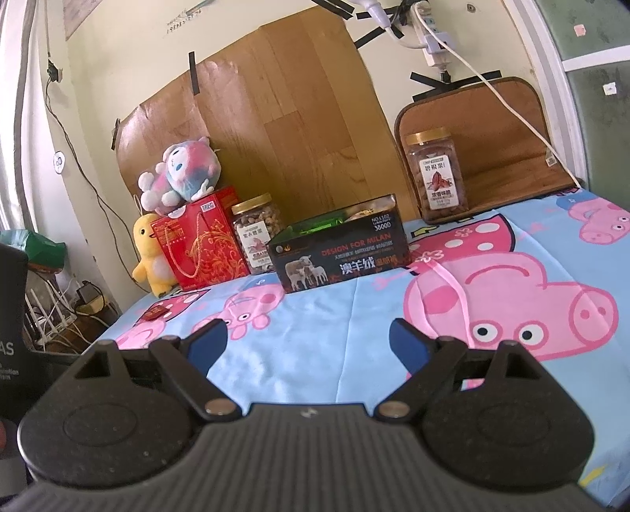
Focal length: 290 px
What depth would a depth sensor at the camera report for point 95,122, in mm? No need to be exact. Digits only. 723
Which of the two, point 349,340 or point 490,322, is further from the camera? point 349,340
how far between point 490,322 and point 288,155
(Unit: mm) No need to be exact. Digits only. 553
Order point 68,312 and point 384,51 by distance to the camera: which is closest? point 384,51
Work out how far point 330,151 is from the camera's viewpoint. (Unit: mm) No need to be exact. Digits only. 625
